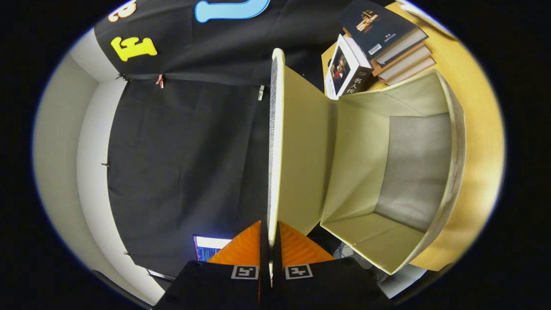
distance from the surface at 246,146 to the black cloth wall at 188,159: 39 centimetres.
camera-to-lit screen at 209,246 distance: 75 centimetres.
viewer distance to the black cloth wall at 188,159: 93 centimetres.
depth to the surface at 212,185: 94 centimetres.
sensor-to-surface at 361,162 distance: 26 centimetres.
